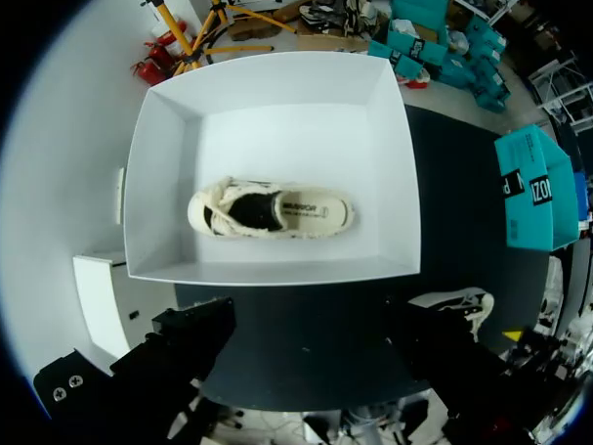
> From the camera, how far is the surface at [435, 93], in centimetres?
about 105.1 cm
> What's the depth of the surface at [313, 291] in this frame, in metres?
about 0.340 m
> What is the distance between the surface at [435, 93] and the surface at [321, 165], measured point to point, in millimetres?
about 1488 mm
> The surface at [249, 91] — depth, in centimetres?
about 30.0 cm
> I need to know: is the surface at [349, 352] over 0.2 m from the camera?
yes
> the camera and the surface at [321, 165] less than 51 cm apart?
yes
